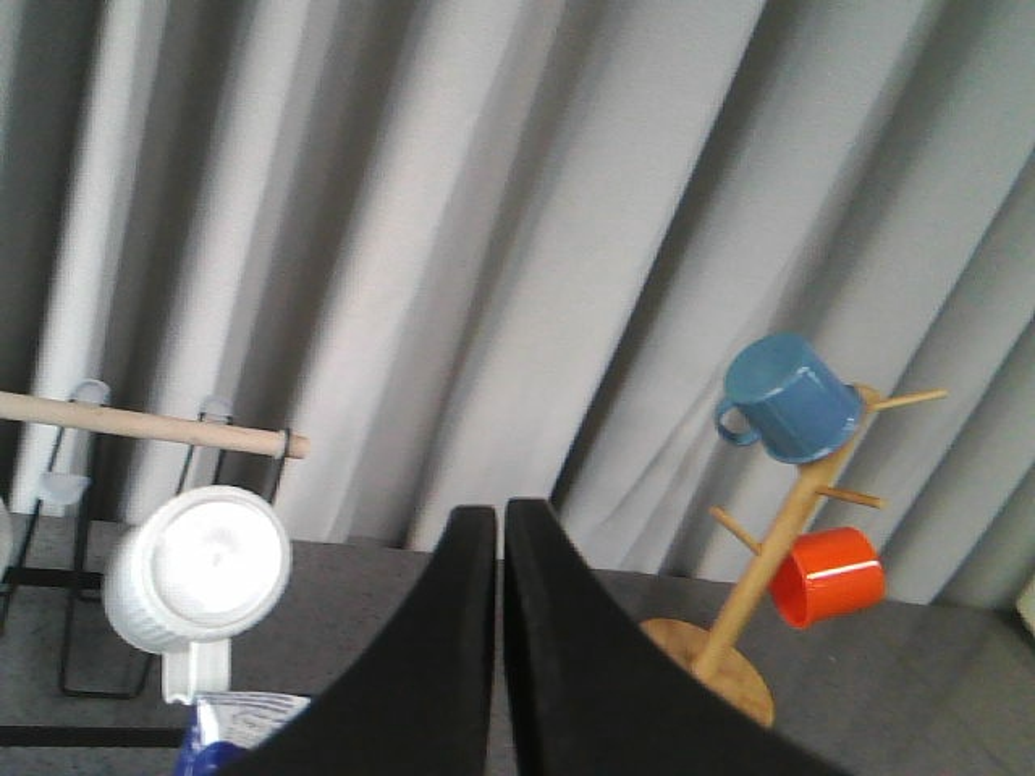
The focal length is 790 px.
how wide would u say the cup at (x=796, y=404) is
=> The cup at (x=796, y=404): about 92 mm.
